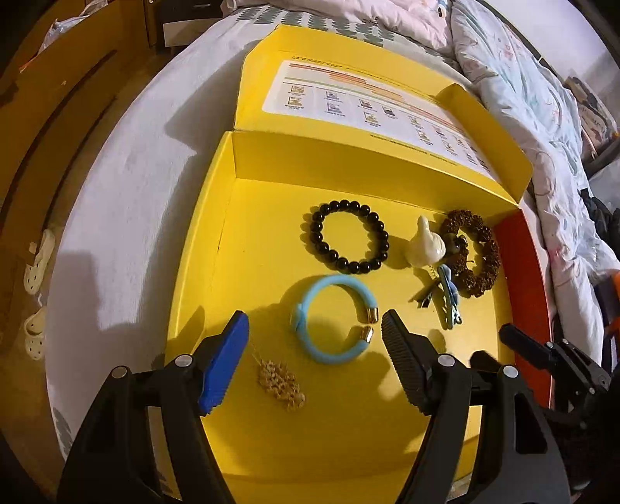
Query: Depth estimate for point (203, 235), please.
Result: 13.3 cm
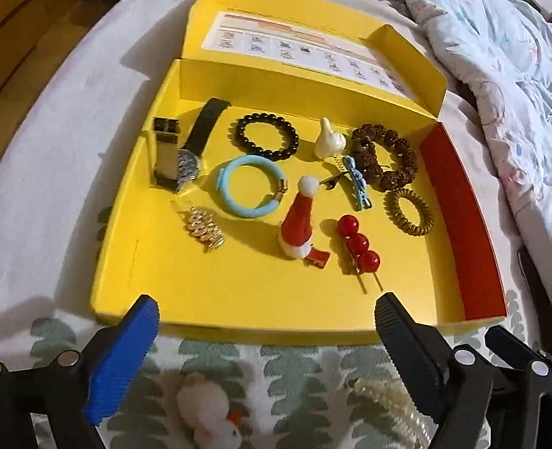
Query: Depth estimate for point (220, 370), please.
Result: 20.5 cm
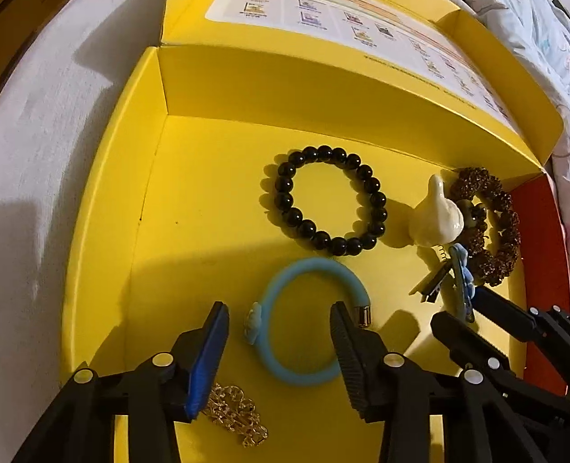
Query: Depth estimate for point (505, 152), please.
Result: 16.5 cm
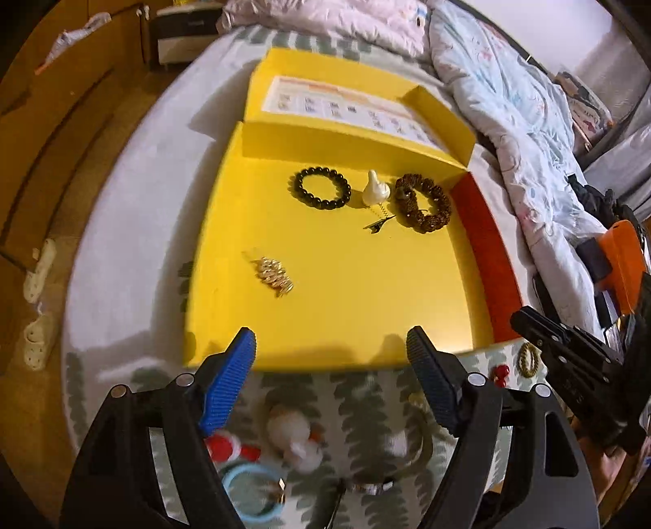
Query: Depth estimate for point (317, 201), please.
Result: 27.1 cm
